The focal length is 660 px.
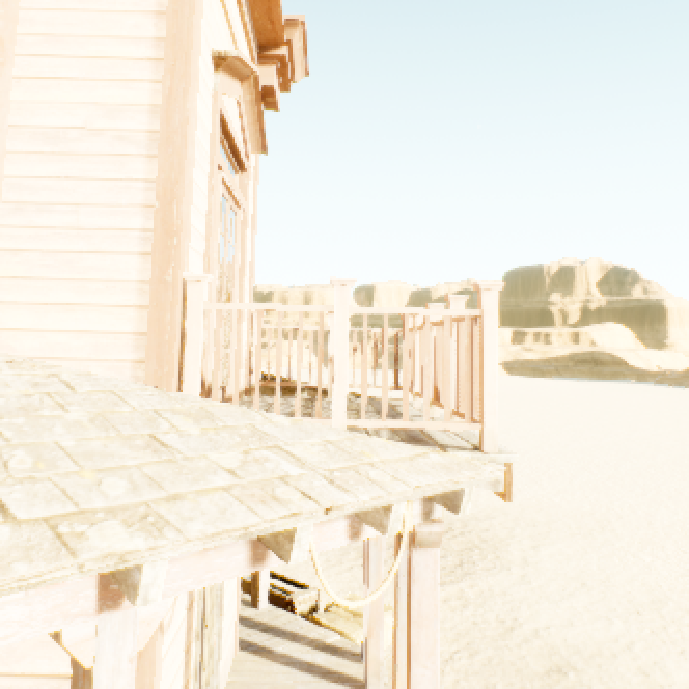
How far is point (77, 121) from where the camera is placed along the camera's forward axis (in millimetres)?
4072

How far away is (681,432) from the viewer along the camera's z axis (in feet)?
126

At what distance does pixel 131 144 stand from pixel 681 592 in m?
12.4

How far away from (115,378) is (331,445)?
4.58 ft

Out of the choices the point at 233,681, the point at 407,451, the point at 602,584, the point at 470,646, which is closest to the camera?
the point at 407,451

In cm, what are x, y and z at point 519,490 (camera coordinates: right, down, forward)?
(518, 420, 2073)

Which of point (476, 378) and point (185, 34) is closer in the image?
point (185, 34)

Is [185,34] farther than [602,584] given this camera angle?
No

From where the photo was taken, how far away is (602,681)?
9.06 metres

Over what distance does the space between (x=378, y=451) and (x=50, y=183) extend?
262 cm

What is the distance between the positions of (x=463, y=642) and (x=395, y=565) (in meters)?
7.01

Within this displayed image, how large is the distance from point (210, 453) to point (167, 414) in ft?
1.73

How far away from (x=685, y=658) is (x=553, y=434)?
85.6ft

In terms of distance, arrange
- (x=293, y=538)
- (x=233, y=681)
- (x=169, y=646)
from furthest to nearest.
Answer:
(x=233, y=681) → (x=169, y=646) → (x=293, y=538)

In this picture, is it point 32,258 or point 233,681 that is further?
point 233,681

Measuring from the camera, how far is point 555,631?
1053 cm

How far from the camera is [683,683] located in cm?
911

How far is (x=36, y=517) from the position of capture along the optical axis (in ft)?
7.83

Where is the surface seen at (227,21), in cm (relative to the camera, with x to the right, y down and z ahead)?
(-105, -289, 557)

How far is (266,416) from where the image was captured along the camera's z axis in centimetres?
404

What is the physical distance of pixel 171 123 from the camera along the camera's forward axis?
407cm

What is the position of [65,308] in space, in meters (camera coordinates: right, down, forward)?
(-1.74, -0.24, 4.07)

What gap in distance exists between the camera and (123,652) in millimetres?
2668
